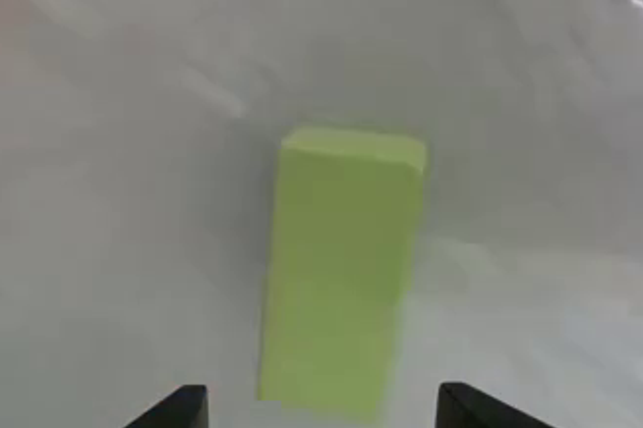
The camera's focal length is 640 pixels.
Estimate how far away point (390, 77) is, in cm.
14.7
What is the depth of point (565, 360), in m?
0.16
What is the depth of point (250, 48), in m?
0.15
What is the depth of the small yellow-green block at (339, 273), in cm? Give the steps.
Actual span ≈ 3.0 cm
Edge pixels: (267, 264), (407, 283)
Span in the image = √((407 - 267)² + (283 - 264)²) = 141 px
Depth = focal length × actual span / span in the image = 640 × 3.0 / 141 = 13.6 cm
